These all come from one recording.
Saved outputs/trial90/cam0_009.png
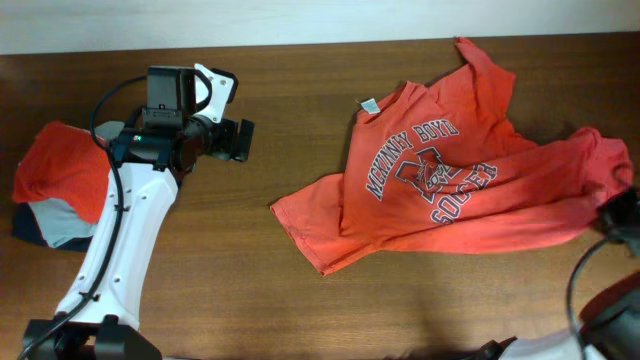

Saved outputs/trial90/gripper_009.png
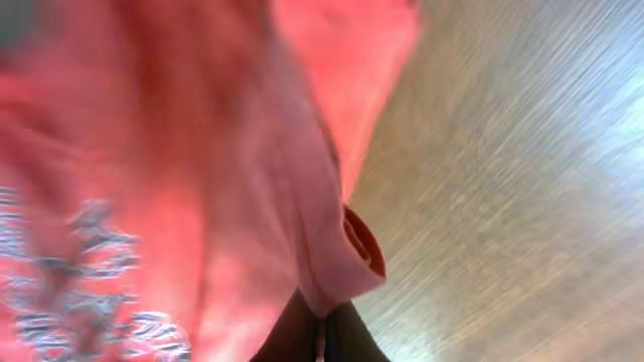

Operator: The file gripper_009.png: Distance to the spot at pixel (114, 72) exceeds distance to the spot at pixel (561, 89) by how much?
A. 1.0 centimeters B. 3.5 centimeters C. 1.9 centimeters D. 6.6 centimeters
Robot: D
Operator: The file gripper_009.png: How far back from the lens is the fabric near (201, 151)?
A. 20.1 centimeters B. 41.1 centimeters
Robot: A
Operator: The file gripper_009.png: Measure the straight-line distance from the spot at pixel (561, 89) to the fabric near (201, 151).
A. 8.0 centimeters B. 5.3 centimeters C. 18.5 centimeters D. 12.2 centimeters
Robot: C
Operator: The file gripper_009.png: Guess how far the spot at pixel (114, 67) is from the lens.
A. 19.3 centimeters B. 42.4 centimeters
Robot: A
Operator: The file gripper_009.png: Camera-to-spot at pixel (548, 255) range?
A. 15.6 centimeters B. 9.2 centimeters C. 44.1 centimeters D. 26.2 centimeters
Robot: A
